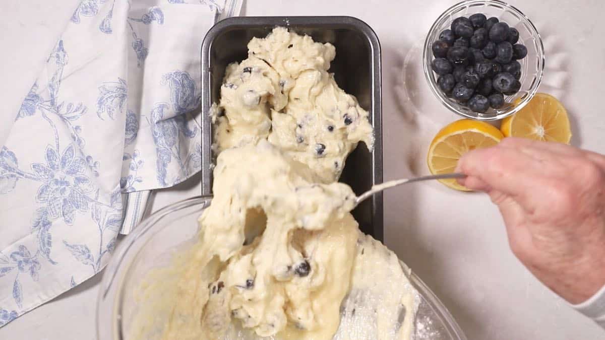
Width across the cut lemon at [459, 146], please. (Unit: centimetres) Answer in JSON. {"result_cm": 5.9}
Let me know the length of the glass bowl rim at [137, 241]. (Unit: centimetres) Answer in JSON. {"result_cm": 21.8}
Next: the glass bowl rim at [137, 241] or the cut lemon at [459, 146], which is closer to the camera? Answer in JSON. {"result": "glass bowl rim"}
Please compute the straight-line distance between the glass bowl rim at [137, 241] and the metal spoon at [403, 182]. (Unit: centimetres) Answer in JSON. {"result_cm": 17.4}
